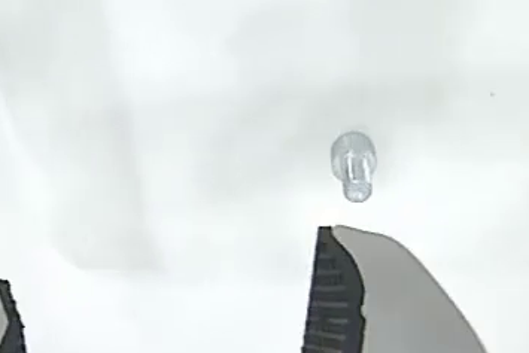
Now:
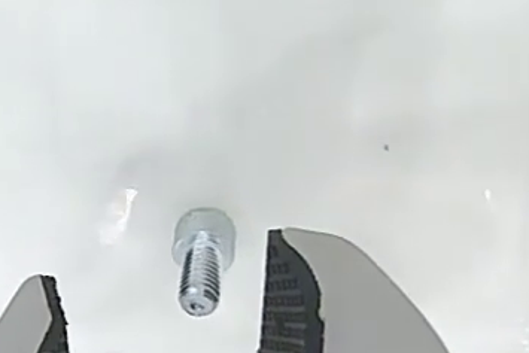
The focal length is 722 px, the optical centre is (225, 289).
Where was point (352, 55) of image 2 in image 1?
[482, 29]
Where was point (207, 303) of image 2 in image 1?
[363, 200]
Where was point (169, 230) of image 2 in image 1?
[325, 151]
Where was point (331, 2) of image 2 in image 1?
out of view
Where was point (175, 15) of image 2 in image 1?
out of view
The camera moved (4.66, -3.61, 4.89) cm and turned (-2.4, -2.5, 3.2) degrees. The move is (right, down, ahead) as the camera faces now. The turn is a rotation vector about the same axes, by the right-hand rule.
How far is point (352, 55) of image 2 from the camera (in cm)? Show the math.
In image 1: (482, 29)
Lens distortion: too large to triangulate
Estimated depth ≈ 12.2 cm
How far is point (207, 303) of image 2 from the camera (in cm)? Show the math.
In image 1: (363, 200)
Lens distortion: small
With the camera's turn undone = (363, 200) rotated by (2.4, 2.5, -3.2) degrees = (391, 160)
Shift in x = 391 − 207 = 184 px
Pixels from centre = 391 − 225 = 166 px
Depth = (focal length × move right − pixels from centre × move ahead) ÷ shift = (722 × 4.66 − 166 × 4.89) ÷ 184 = (3364.52 − 811.74) ÷ 184 = 2552.78 ÷ 184 = 13.9 cm
